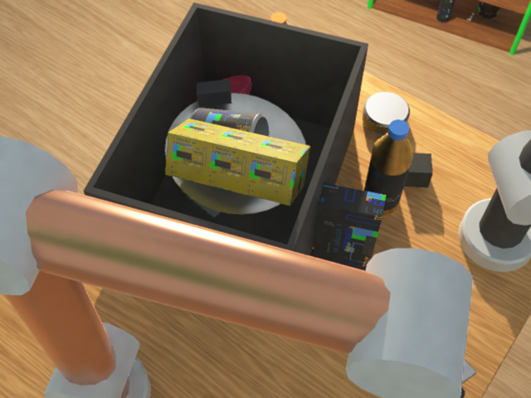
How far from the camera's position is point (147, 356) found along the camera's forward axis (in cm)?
104.0

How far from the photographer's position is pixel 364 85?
1.338 m

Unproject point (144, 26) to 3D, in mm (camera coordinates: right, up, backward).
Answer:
(-485, 692, -2765)

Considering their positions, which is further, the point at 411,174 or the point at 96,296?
the point at 411,174

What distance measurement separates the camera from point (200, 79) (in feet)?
4.131

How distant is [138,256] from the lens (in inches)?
21.74

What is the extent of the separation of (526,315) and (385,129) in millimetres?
401

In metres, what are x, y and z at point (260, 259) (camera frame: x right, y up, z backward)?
(-0.004, -0.050, -0.561)

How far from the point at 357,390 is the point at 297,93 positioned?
1.725ft

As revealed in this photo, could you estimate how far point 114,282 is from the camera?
56.3cm

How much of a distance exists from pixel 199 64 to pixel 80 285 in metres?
0.621

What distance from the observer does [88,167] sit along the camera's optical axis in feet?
7.830

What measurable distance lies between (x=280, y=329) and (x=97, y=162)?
1941 mm

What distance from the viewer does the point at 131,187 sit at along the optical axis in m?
1.081

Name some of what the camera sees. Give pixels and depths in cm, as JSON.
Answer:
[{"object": "block", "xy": [214, 93], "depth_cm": 110.9}, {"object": "box", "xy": [348, 225], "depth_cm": 101.9}]

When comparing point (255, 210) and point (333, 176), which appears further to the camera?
point (333, 176)

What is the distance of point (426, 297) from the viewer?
0.552 m

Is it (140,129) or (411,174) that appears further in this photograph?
(411,174)
